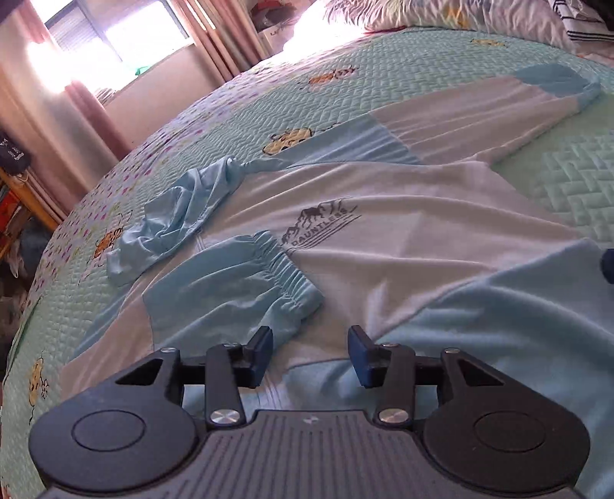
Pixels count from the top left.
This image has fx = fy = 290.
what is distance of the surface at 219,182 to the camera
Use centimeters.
It's about 31.4 cm away.
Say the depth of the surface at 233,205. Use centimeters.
I'd say 29.6 cm.
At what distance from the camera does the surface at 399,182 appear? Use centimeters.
Looks like 22.3 cm.
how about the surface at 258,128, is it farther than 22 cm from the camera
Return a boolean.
True
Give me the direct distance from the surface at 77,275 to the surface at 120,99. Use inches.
Best guess: 74.7 in.
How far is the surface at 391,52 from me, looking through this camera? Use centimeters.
Its depth is about 52.2 cm.
